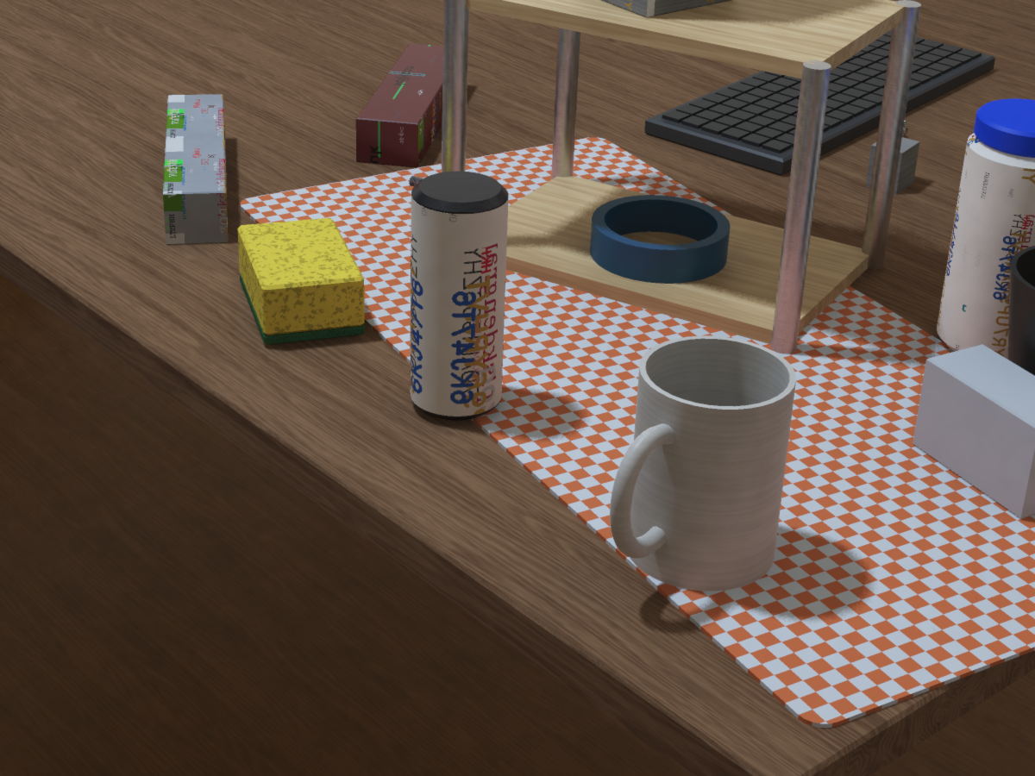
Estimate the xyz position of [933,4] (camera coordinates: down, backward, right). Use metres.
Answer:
(-0.385, -1.802, 0.418)

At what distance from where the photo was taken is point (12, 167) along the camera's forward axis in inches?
52.71

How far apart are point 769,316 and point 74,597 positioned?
1328 mm

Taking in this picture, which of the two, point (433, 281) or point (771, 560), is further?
point (433, 281)

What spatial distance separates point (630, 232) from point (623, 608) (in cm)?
42.8

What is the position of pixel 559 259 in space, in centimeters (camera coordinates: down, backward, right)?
(-8.6, -119.7, 2.8)

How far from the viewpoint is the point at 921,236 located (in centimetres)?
128.4

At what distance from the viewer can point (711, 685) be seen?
82.1 centimetres

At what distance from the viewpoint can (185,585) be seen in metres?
2.248

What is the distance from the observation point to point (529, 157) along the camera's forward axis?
1388 mm

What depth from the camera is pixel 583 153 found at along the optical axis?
1400 millimetres

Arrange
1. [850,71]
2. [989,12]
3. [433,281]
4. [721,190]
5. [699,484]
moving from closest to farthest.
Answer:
[699,484] < [433,281] < [721,190] < [850,71] < [989,12]

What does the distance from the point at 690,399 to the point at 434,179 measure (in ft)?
0.637

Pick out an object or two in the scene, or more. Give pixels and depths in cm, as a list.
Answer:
- box [404, 110]: 137.2 cm
- can [457, 294]: 98.0 cm

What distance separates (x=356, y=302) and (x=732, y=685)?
39.0 cm

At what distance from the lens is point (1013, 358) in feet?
3.315

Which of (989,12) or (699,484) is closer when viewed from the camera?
(699,484)

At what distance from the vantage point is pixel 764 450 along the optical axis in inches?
33.54
